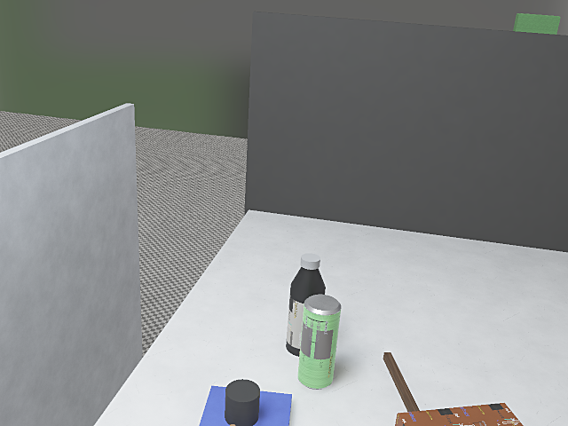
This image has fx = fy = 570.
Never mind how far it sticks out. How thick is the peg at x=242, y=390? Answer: around 4.5 cm
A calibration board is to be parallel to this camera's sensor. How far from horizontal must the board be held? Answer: around 68 deg
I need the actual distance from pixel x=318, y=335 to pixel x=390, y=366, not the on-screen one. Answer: around 15.8 cm
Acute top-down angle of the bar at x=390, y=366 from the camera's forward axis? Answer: around 9 deg
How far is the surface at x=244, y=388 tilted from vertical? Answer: around 90 deg
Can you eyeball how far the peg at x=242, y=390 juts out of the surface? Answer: around 4.2 cm
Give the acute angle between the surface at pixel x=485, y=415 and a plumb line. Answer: around 90 deg
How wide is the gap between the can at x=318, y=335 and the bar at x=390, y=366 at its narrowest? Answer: around 9.3 cm
